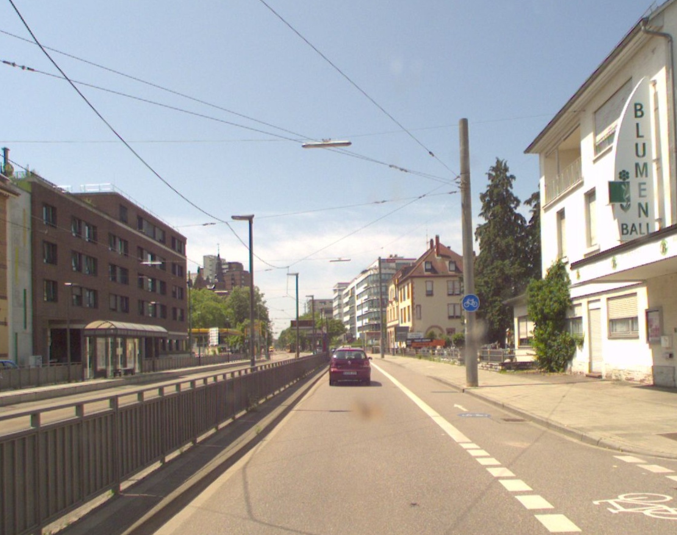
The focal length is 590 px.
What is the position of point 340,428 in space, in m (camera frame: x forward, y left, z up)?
(11.02, -0.04, -3.04)

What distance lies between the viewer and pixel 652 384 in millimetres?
16606

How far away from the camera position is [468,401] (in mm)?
16335

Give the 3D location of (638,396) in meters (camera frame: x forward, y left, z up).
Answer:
(14.28, -7.51, -3.18)

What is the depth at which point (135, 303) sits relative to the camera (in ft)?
209

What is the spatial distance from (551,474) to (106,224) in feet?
188

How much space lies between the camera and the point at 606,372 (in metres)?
19.9

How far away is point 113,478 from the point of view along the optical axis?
5478mm

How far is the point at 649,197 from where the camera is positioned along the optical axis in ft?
53.9

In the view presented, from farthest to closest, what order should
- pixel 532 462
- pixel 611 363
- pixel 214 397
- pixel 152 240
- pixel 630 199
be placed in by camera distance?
1. pixel 152 240
2. pixel 611 363
3. pixel 630 199
4. pixel 214 397
5. pixel 532 462

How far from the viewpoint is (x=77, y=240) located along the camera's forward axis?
51313 mm

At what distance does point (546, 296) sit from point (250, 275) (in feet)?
48.0

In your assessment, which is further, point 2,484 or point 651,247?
point 651,247

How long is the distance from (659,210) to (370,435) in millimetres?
11508

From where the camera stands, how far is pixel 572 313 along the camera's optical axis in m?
23.0

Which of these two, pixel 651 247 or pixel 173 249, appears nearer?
pixel 651 247

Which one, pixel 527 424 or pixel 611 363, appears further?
pixel 611 363

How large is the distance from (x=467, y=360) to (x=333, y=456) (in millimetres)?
29085

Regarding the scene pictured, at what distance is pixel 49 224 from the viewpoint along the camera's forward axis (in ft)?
157

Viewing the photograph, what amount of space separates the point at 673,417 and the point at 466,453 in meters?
4.99

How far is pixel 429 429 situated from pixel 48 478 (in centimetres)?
770

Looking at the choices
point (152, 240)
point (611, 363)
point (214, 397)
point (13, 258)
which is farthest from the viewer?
point (152, 240)

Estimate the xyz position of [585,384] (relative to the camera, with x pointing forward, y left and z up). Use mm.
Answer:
(18917, -8153, -3804)
